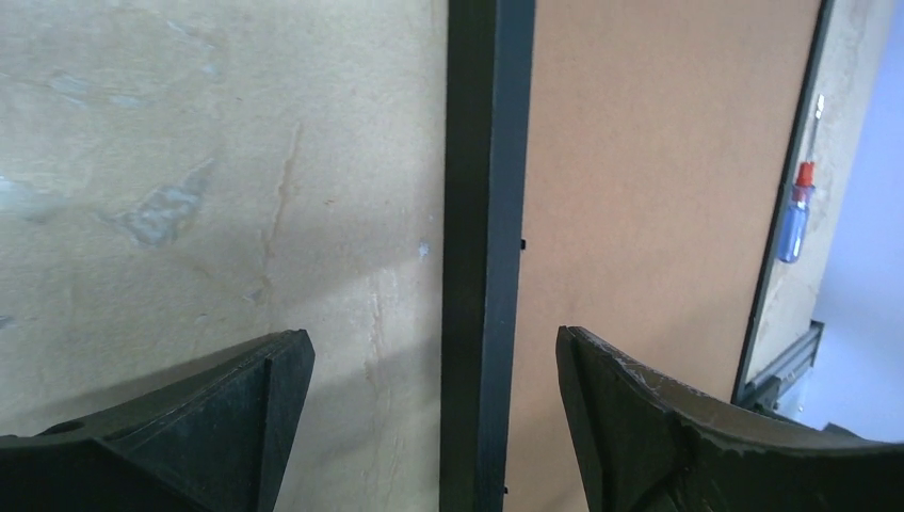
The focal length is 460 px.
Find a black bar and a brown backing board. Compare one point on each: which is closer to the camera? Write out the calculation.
Black bar: pixel (490, 26), depth ≈ 14.5 cm
Brown backing board: pixel (666, 90), depth ≈ 23.1 cm
Comparison: 14.5 < 23.1
Closer: black bar
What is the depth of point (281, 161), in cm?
13.6
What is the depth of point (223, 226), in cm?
13.0
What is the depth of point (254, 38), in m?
0.123
